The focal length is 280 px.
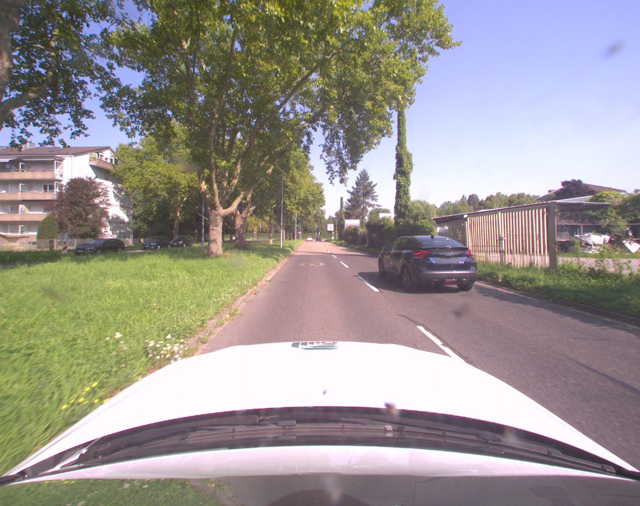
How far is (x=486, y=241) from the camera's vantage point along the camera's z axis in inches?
434

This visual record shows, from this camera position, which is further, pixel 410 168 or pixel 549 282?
pixel 410 168

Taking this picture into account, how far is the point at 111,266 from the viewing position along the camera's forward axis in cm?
931

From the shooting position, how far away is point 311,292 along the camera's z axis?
7.82m

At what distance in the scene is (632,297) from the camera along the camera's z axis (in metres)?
5.33

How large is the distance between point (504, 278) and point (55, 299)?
10.3 meters

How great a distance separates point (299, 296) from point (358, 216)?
233 ft

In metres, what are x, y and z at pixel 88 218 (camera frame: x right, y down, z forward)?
(-28.33, -4.12, 33.27)

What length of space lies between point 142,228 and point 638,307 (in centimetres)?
7555

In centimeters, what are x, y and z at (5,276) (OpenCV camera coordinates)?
(-806, 58, 703)

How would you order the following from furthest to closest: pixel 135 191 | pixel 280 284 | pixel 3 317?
pixel 135 191, pixel 280 284, pixel 3 317

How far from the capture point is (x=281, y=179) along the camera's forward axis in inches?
1111

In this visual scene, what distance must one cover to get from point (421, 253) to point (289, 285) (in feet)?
13.3

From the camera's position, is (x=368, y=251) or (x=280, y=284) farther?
(x=368, y=251)

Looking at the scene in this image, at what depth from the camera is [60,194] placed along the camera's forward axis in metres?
31.7

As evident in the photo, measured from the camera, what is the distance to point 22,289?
5.27 m

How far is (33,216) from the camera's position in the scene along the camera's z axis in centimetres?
3573

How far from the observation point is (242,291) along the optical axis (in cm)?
711

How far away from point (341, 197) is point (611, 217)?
66613mm

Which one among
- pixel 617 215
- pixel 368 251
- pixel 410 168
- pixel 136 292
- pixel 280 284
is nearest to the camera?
pixel 136 292

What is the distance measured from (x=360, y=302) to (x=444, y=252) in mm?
2387

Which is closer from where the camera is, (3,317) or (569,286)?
(3,317)

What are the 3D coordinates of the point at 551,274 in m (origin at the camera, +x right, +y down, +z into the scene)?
(5.99, 0.53, 7.58)
